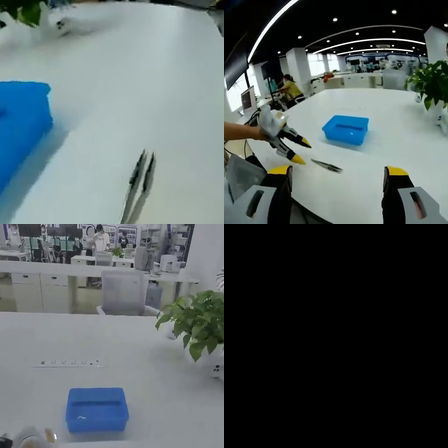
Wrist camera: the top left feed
<question>How far does the camera sit from the surface at x=164, y=110?
(a) 0.27 m
(b) 0.50 m
(c) 0.92 m
(d) 1.71 m</question>
<answer>(a)</answer>
<question>Nearer to camera: the bench at pixel x=189, y=98, or the surface at x=19, y=5?
(a) the surface at x=19, y=5
(b) the bench at pixel x=189, y=98</question>
<answer>(b)</answer>
<question>The surface at x=147, y=148 and the surface at x=216, y=61: which of them is farther from the lens?
(a) the surface at x=216, y=61
(b) the surface at x=147, y=148</question>
<answer>(a)</answer>
<question>I want the one farther from the camera, the surface at x=115, y=122 or the surface at x=195, y=212.
(a) the surface at x=195, y=212
(b) the surface at x=115, y=122</question>
<answer>(b)</answer>
<question>Please report the distance between the lens and the surface at x=70, y=91.
(a) 0.31 m
(b) 0.19 m
(c) 0.51 m
(d) 0.12 m</question>
<answer>(a)</answer>
